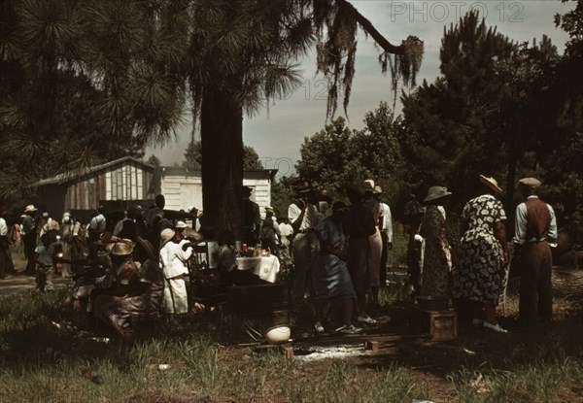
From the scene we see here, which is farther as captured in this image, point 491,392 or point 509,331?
point 509,331

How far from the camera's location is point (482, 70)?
28.1m

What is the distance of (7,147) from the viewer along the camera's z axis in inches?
269

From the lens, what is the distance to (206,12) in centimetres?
825

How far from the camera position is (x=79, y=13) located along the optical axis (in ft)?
23.4

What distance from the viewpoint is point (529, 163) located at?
88.9 feet

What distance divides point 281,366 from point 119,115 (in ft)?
9.71

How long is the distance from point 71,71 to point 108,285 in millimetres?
3004

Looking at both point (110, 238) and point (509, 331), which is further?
point (110, 238)

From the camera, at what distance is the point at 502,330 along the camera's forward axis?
7.99 meters

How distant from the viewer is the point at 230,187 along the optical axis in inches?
443

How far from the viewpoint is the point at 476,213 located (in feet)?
27.0

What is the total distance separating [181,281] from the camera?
10031 mm

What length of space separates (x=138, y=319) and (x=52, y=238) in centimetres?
662

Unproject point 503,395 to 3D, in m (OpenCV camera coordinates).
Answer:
(1.56, 1.43, 5.34)

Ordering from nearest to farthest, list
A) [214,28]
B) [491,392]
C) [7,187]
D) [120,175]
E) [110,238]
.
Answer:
[491,392] < [7,187] < [214,28] < [110,238] < [120,175]

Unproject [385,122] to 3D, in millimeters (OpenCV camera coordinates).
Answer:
(5953, -4997, 46062)

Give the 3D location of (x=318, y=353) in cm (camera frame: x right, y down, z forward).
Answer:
(26, 151, 716)

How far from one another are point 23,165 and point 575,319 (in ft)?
21.0

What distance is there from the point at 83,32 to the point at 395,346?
174 inches

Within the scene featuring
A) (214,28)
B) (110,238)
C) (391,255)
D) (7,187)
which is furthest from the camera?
(391,255)

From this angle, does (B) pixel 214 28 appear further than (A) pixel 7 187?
Yes

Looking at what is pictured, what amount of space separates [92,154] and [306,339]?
292 cm
